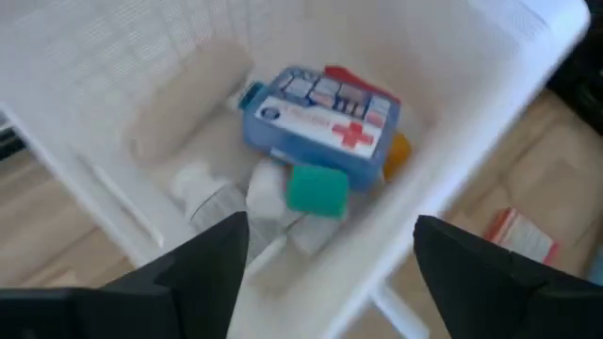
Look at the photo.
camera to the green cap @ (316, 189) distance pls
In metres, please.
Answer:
0.305
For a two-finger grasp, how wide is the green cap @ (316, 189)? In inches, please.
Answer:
2.4
